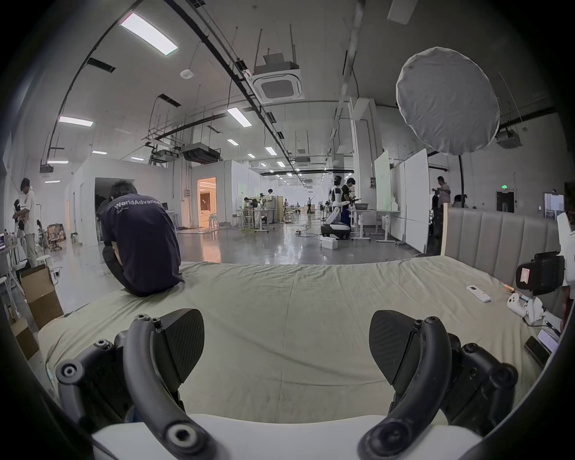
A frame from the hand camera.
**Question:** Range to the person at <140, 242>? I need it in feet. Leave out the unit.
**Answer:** 1.8

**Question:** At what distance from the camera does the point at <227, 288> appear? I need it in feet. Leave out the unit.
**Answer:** 2.3

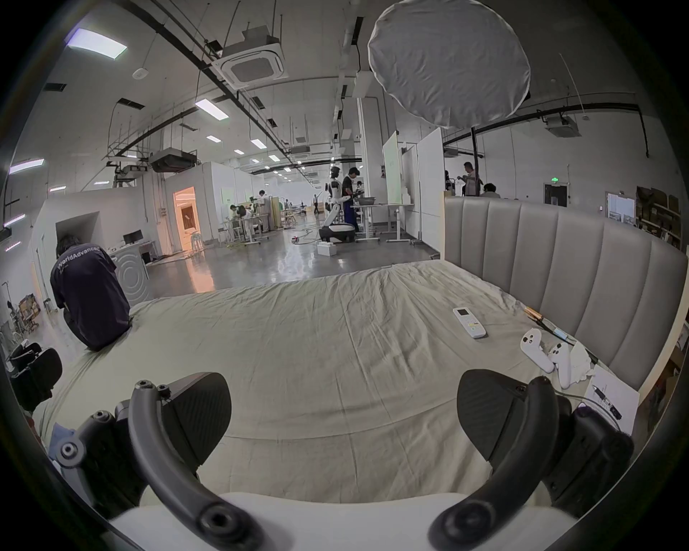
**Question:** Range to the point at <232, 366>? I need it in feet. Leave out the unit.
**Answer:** 1.4

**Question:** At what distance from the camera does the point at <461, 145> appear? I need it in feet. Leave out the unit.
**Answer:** 22.6

